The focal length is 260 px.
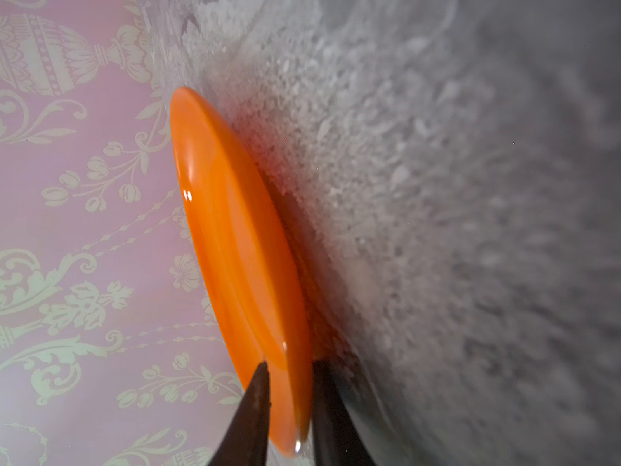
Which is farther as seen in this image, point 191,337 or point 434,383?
point 191,337

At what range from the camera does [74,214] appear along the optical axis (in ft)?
0.961

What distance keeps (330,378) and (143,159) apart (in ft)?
1.178

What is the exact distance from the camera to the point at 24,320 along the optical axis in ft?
0.904

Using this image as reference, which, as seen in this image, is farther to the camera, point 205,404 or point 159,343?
point 205,404

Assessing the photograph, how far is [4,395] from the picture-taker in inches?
10.70

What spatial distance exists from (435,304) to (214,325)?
40.2cm

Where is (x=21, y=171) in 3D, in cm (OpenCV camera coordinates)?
(-32.8, -6.5, 26.5)

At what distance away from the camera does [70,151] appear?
28.6 cm

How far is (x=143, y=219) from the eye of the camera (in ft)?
1.089

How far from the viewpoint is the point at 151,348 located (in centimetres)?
34.9

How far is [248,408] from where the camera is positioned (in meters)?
0.072

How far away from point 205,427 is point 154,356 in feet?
0.457

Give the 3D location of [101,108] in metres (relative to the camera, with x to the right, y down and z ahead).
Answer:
(-0.261, -0.144, 0.299)

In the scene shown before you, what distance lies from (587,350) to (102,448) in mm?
496

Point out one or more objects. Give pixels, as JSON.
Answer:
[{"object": "orange plate", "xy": [233, 241]}]

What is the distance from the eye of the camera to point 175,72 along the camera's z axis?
17.8cm

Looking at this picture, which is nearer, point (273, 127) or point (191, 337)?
point (273, 127)
